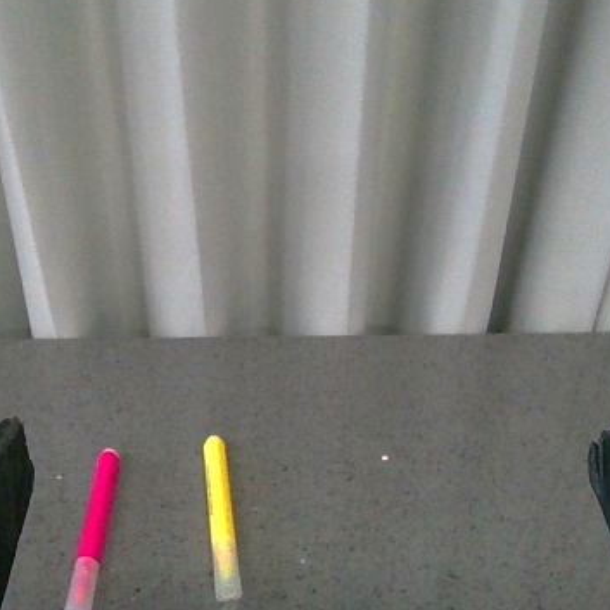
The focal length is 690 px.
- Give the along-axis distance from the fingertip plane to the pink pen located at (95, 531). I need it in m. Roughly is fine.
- 0.23 m in the pointing direction.
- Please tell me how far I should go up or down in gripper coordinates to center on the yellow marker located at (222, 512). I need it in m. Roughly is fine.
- Go 0.29 m down.
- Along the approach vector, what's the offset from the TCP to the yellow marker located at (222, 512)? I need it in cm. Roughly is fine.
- Close to 24 cm.
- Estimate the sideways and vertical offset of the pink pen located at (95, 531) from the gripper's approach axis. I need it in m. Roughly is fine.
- Go 0.10 m left and 0.29 m down.
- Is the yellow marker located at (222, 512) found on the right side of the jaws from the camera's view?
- Nope.
